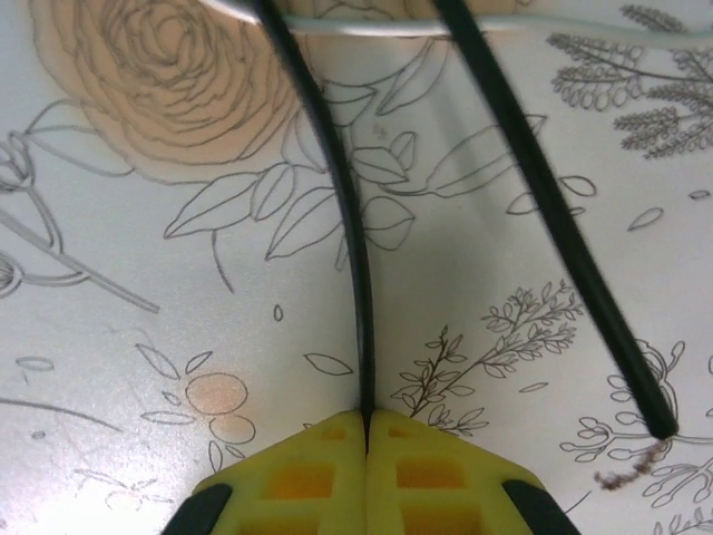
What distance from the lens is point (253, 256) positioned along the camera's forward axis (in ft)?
0.25

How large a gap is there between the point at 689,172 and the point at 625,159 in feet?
0.04

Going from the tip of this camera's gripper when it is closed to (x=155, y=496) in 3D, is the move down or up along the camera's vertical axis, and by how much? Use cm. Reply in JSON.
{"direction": "down", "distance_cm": 1.9}

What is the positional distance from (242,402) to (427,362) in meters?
0.04

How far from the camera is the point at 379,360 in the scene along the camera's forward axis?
0.09 m

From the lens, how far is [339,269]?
0.08 m

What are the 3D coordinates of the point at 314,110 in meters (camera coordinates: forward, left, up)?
(0.065, 0.007, 0.023)

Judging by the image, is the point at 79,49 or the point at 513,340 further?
the point at 513,340

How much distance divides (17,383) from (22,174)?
0.04m

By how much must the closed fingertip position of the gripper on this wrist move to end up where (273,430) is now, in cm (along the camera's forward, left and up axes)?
(0.0, 2.0, 0.0)

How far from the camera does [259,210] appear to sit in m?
0.07

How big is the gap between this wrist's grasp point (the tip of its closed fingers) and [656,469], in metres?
0.07

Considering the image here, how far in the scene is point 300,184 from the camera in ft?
0.23

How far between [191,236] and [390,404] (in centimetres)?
5.2

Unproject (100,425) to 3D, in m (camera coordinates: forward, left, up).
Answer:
(0.092, 0.055, -0.034)

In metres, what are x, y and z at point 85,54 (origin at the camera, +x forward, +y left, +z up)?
(0.062, 0.040, 0.031)

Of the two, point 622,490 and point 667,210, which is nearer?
point 667,210

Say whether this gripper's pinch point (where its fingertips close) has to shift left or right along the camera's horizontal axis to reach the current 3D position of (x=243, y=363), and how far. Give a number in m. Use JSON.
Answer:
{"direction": "left", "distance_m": 0.024}

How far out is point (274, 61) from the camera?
0.206 ft

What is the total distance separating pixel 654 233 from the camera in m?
0.07

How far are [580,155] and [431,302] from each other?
0.04 metres

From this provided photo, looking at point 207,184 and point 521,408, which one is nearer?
point 207,184

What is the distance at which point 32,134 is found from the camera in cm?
6.6

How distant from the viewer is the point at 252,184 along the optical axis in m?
0.07

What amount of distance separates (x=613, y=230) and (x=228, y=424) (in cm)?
8.4
